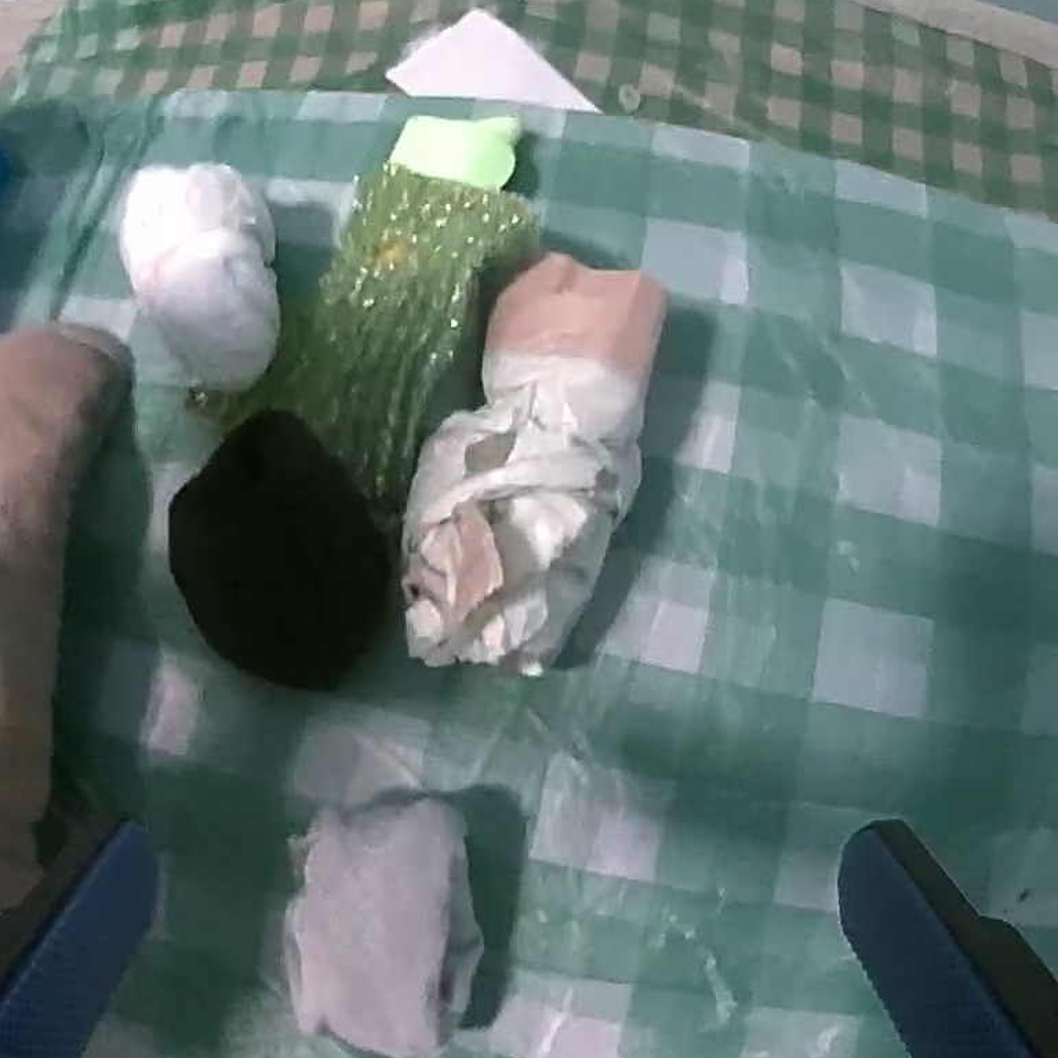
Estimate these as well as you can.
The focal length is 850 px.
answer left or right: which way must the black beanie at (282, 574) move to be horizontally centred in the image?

Right.

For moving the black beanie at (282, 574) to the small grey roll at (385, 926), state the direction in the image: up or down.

Down.

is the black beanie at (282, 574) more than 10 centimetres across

Nope.

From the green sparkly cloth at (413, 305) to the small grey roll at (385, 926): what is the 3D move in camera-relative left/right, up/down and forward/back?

Left 0.3 centimetres, down 16.1 centimetres, back 3.6 centimetres.

